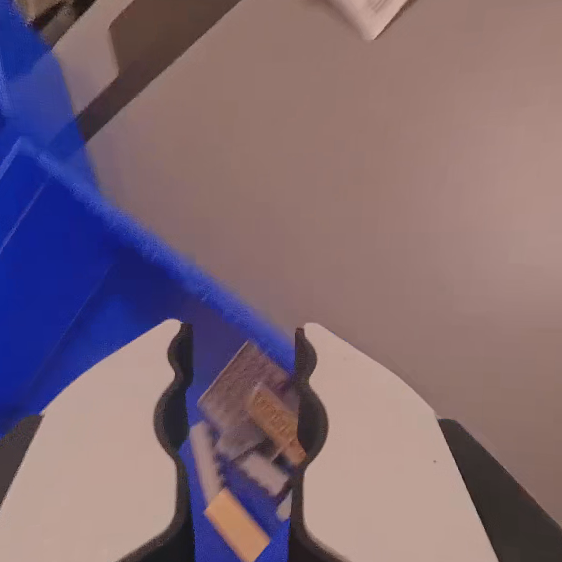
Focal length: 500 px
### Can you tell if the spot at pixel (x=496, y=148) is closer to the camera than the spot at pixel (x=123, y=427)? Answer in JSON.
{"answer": false}

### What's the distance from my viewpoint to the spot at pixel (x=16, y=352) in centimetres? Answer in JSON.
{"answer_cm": 37.0}

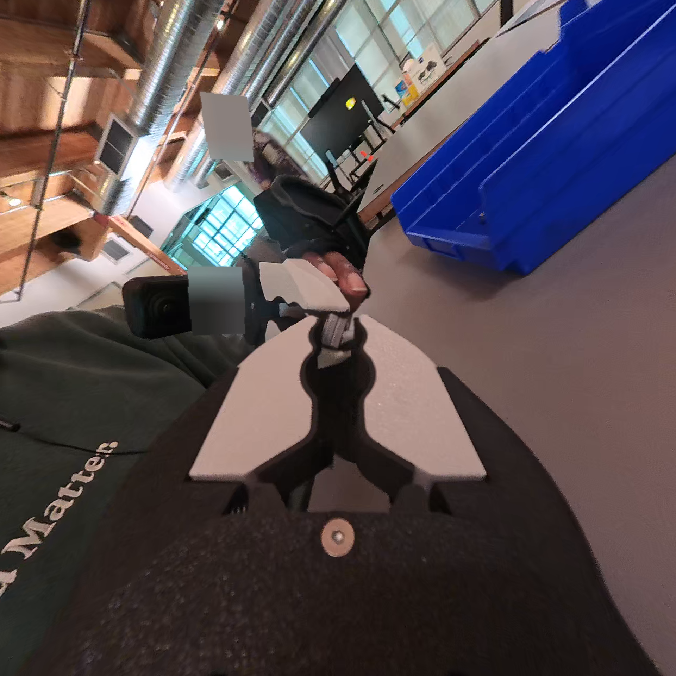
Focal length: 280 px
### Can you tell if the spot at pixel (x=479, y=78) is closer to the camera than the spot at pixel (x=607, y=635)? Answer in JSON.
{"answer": false}

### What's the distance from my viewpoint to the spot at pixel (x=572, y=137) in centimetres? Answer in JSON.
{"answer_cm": 20.5}

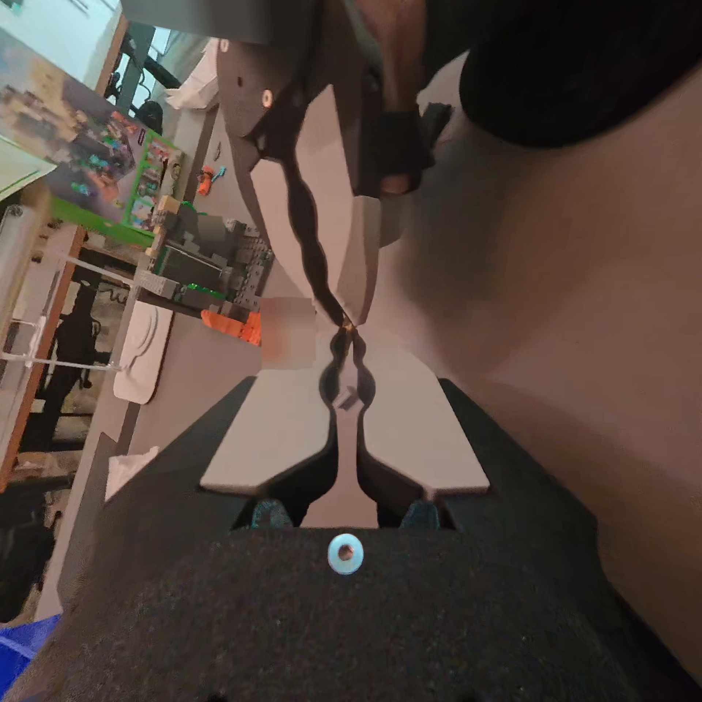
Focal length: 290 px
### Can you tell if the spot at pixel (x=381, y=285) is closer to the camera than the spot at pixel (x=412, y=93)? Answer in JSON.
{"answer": false}

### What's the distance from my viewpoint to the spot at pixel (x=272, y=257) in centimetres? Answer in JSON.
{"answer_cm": 32.0}

